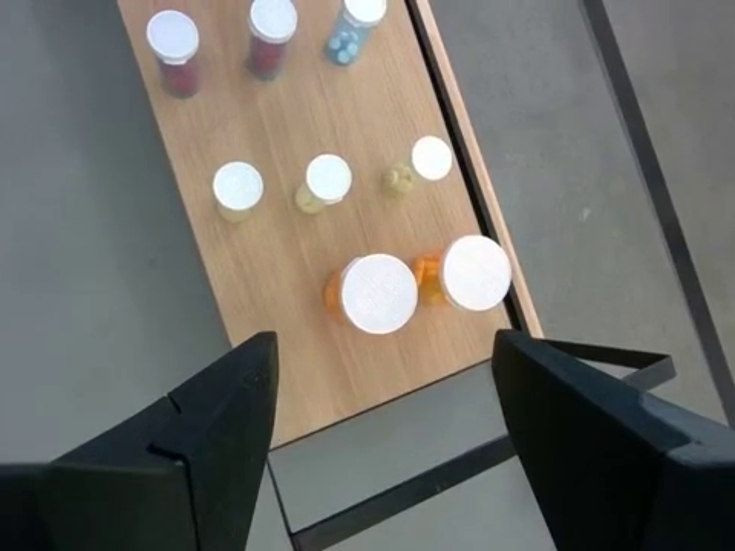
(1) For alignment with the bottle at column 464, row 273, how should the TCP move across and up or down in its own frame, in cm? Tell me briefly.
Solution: It's 5.7 centimetres to the right and 4.7 centimetres down.
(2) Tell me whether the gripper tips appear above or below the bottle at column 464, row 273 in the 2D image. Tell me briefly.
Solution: The gripper tips appear below the bottle at column 464, row 273 in the 2D image.
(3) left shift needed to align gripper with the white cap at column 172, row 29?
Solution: yep
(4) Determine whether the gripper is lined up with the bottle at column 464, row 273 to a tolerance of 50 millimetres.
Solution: nope
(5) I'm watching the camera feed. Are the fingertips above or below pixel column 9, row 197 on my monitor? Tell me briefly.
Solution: In the shot, the fingertips are below pixel column 9, row 197.
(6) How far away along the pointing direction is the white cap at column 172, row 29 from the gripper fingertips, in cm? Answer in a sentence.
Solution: Only counting the approach direction, the white cap at column 172, row 29 is forward of the fingertip plane by 19.6 centimetres.
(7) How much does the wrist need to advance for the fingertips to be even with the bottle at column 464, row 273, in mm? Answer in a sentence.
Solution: Depth-wise, along the approach, the bottle at column 464, row 273 lies in front of the fingers by 181 millimetres.
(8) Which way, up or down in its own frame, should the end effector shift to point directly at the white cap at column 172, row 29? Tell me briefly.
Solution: Go up.
